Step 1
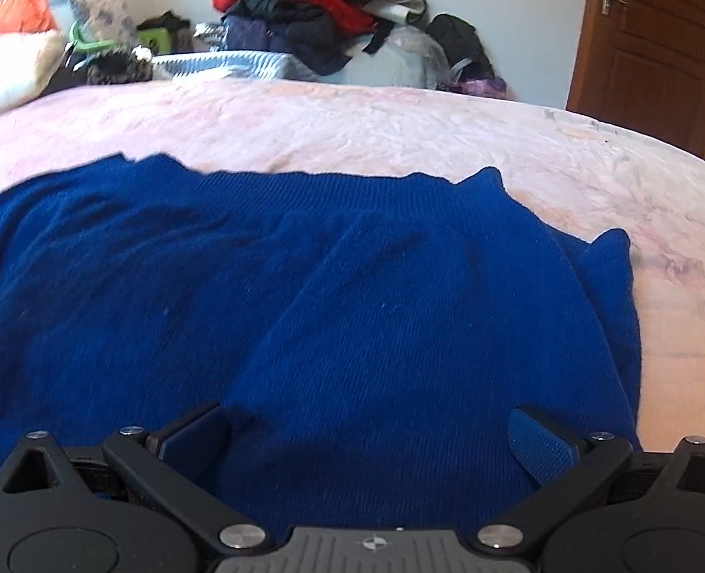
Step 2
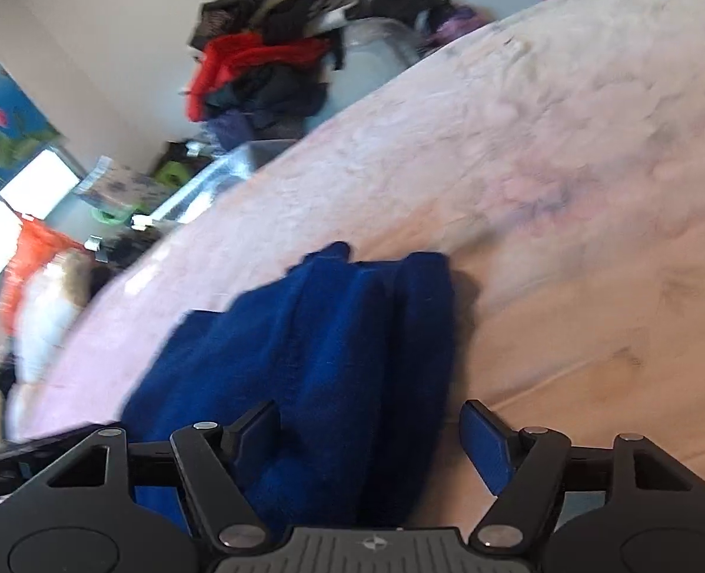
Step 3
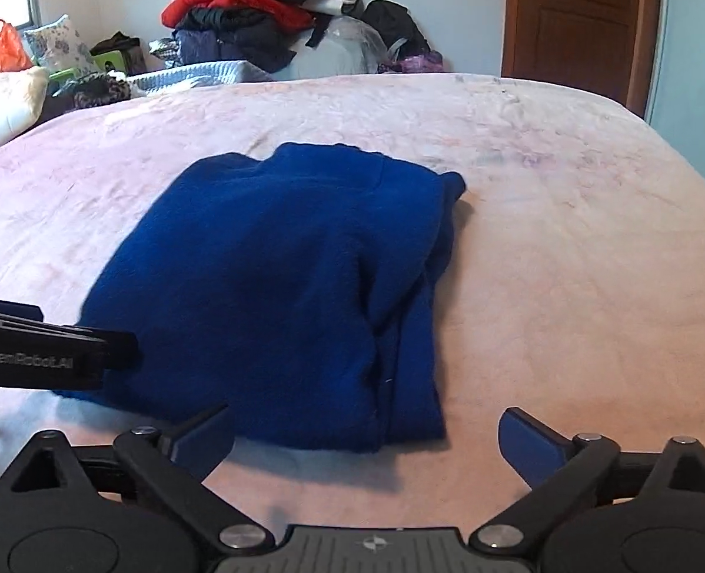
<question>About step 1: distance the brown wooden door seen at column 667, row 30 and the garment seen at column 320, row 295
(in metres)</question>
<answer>About 2.341 meters.</answer>
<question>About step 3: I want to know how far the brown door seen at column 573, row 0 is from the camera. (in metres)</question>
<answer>I'd say 1.714 meters.</answer>
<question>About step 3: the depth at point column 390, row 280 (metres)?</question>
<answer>It's about 0.217 meters away.</answer>
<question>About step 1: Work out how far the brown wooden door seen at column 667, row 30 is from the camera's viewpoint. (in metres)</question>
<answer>1.439 meters from the camera.</answer>
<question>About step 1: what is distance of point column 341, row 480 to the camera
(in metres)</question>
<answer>0.123 meters or so.</answer>
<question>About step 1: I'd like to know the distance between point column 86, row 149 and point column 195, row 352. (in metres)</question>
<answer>Straight line: 0.372 meters.</answer>
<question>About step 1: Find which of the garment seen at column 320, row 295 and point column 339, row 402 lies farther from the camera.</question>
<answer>The garment seen at column 320, row 295 is more distant.</answer>
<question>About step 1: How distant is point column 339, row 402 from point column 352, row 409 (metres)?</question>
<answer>My estimate is 0.005 meters.</answer>
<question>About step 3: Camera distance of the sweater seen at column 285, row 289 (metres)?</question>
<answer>0.212 meters, roughly.</answer>
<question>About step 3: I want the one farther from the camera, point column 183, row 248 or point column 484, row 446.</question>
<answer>The farther one is point column 183, row 248.</answer>
